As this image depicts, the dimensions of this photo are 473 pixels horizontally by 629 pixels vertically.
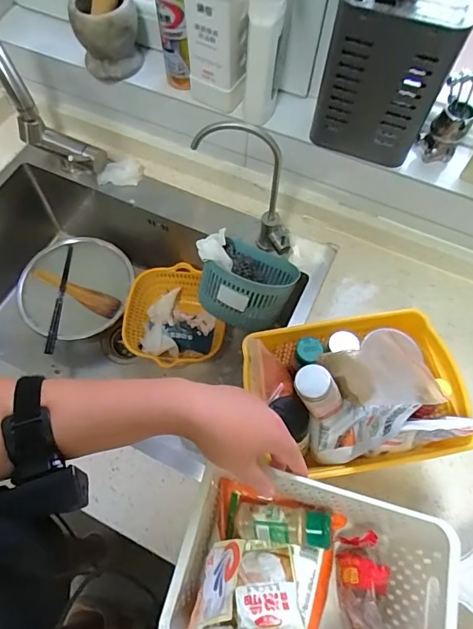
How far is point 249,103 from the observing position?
2.215ft

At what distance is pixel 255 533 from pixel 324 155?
55.1cm

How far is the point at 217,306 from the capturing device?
2.320 ft

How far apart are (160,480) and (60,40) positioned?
73.4 cm

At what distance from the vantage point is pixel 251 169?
76.1 cm

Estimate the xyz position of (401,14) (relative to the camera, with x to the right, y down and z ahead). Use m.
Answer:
(0.179, -0.327, 0.472)

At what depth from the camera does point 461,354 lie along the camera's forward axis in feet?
2.243

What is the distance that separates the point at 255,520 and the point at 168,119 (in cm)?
65.1

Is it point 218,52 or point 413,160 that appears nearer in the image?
point 218,52

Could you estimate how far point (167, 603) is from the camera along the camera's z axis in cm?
41.0

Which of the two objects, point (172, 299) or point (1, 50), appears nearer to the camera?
point (1, 50)

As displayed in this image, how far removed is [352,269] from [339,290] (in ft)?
0.149

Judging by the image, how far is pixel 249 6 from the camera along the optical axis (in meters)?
0.552

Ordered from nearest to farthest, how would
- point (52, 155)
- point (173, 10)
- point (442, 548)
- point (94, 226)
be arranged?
point (442, 548) → point (173, 10) → point (52, 155) → point (94, 226)

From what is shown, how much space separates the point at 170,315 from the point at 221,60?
1.571 feet

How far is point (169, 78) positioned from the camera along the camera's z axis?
719 mm

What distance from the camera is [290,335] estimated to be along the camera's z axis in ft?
1.920

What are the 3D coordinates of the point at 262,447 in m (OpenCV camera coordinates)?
(0.024, 0.125, 0.407)

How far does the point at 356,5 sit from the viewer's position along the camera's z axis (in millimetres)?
477

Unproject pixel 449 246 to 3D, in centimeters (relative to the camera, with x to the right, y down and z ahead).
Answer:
(34.0, -11.0, 70.4)

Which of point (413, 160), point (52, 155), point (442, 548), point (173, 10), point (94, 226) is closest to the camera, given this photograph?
point (442, 548)

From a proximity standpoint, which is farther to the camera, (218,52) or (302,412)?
(218,52)

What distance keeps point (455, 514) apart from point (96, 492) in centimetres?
47.2
